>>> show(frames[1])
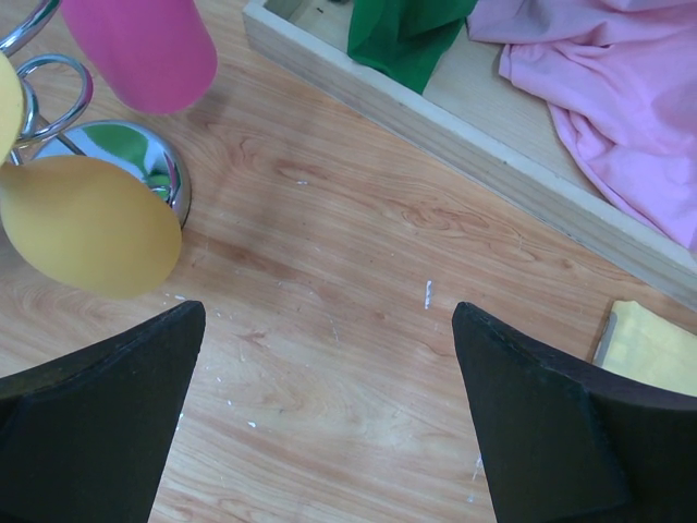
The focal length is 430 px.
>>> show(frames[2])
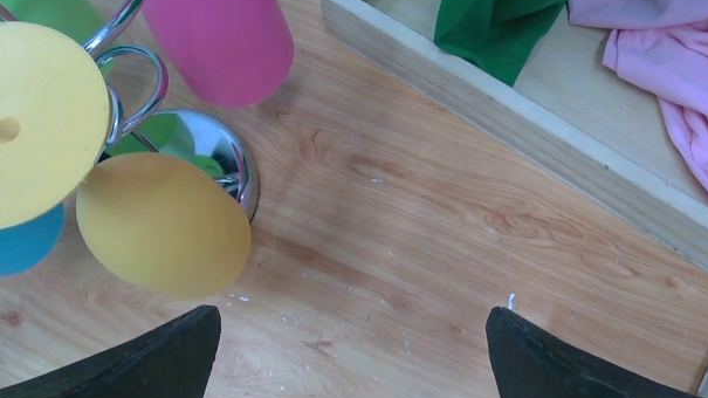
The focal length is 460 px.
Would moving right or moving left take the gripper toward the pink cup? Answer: left
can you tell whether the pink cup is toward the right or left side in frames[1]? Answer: left
